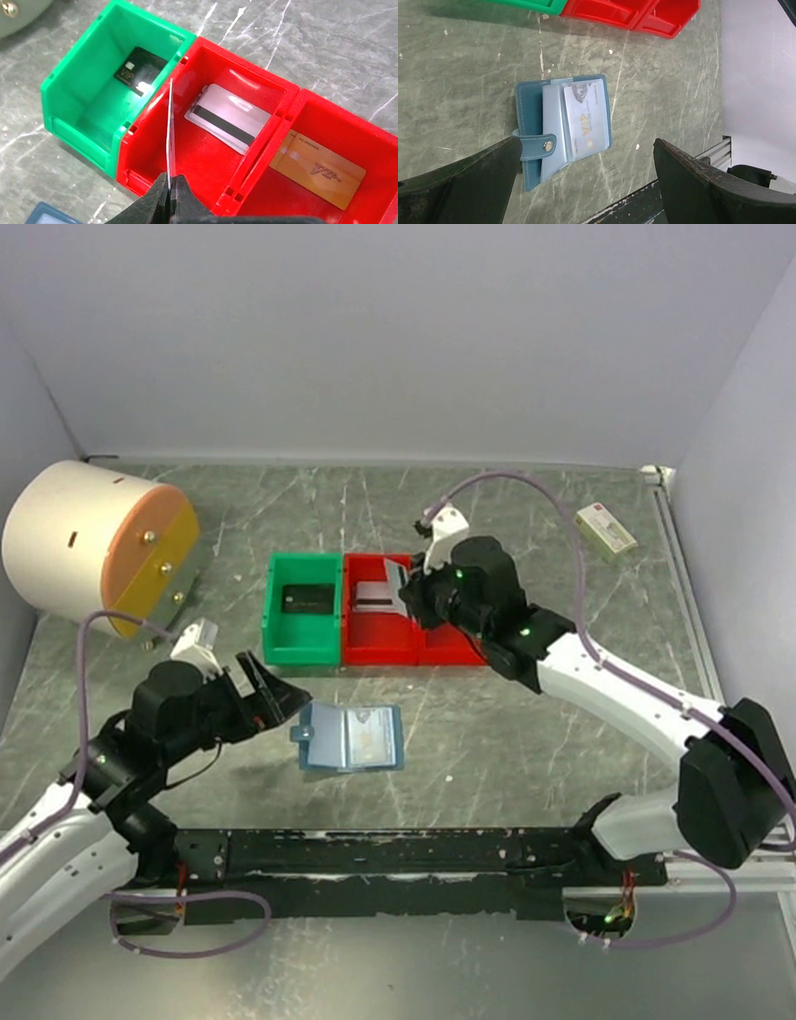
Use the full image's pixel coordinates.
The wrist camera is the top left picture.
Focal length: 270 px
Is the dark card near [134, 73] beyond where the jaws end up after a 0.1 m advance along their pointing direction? Yes
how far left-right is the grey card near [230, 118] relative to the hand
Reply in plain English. Just about 0.061 m right.
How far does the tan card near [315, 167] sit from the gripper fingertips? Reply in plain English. About 0.224 m from the tan card near [315, 167].
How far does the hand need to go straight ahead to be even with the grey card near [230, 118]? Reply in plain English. Still 0.158 m.
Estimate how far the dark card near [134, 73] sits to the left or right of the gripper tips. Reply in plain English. I'd say 0.066 m left.
